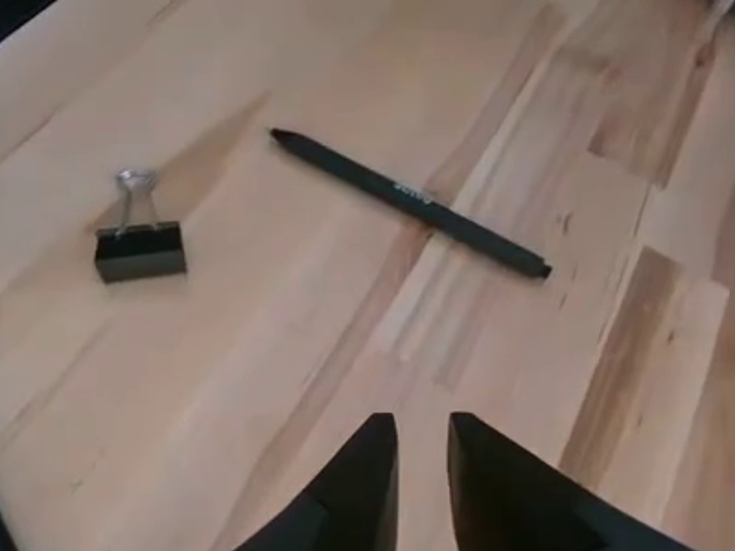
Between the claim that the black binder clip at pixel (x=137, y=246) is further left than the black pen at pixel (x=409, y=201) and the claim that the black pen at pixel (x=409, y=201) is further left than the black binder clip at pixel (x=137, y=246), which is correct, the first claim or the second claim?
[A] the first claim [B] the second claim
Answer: [A] the first claim
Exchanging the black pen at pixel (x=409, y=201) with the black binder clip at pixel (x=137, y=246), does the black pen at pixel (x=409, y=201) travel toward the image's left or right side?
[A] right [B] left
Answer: [B] left
